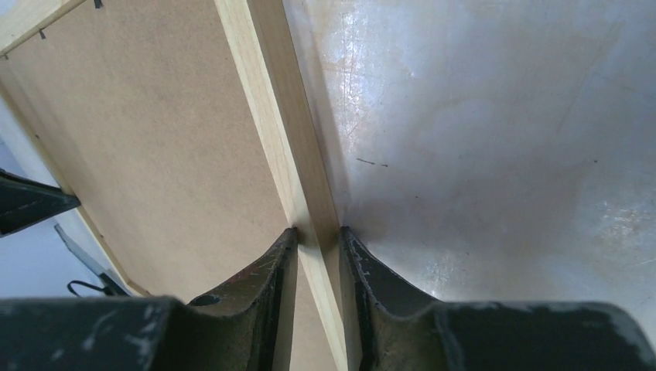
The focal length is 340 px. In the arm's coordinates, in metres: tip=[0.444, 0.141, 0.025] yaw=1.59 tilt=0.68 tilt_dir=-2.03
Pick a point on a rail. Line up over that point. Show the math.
Rail: at (271, 116)
Spot straight below the gripper: (319, 233)
Offset right in the image ≈ -0.017 m
Offset up in the image ≈ 0.052 m
Image right, in the arm's axes = (cos(yaw), sin(yaw)) = (cos(1.59), sin(1.59)) = (-0.019, 1.000)
Image up, in the arm's axes = (-sin(yaw), cos(yaw)) = (-1.000, -0.019)
Move = offset right × image right + offset up × image up = -0.017 × (-0.019, 1.000) + 0.052 × (-1.000, -0.019) = (-0.052, -0.018) m
Goal = tip + move = (0.444, 0.141) + (-0.052, -0.018) = (0.392, 0.123) m
Distance to move = √((-0.052)² + (-0.018)²) = 0.055 m
Already lined up (within 0.02 m)? 0.055 ≥ 0.02, so no
